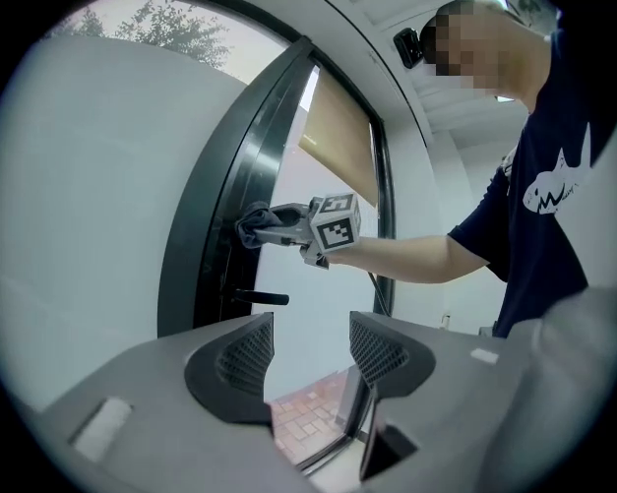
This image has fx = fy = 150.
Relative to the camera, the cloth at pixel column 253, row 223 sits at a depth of 25.3 centimetres.
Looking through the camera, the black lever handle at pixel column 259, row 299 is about 27.0 centimetres away.
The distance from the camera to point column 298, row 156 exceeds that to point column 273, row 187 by 7.8 centimetres.
